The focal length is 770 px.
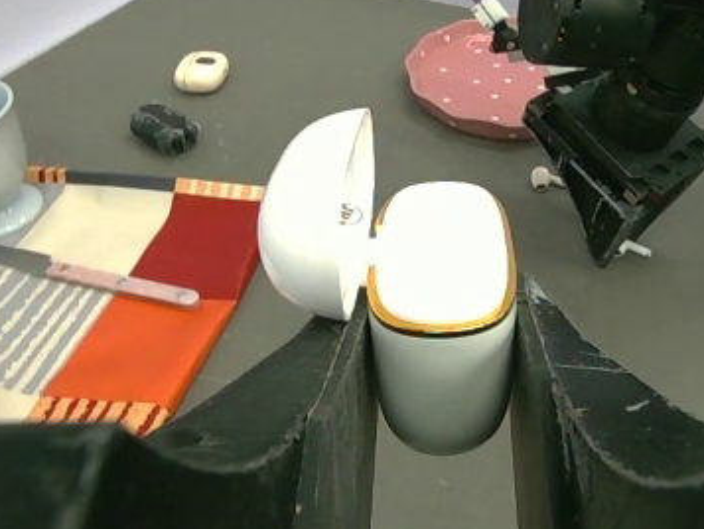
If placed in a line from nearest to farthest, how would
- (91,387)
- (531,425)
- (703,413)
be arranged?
(531,425) < (703,413) < (91,387)

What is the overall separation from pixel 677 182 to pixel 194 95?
458mm

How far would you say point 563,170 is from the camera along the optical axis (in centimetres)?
49.7

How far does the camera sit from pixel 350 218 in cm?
12.5

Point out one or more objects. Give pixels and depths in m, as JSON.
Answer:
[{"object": "white charging case", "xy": [440, 302], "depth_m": 0.111}]

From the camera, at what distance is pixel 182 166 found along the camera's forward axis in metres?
0.652

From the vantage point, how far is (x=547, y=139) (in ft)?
1.591

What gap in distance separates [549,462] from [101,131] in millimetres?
679

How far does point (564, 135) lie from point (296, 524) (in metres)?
0.439

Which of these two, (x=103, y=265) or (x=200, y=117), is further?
(x=200, y=117)

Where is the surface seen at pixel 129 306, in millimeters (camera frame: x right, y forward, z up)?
(-147, 536, -27)

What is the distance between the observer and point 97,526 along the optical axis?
0.040 metres

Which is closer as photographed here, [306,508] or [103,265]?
[306,508]

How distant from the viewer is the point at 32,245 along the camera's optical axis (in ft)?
1.935

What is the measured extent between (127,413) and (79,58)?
477 millimetres

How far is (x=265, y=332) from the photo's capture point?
20.22 inches

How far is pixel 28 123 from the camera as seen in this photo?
718 millimetres

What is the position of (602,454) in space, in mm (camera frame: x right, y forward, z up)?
(22, 68, -17)
